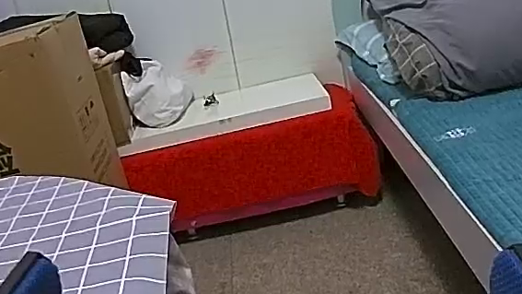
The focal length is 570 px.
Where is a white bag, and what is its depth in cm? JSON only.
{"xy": [157, 96], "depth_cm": 179.8}
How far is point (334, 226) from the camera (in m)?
1.771
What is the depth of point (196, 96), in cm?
203.0
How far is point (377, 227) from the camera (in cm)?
171.0
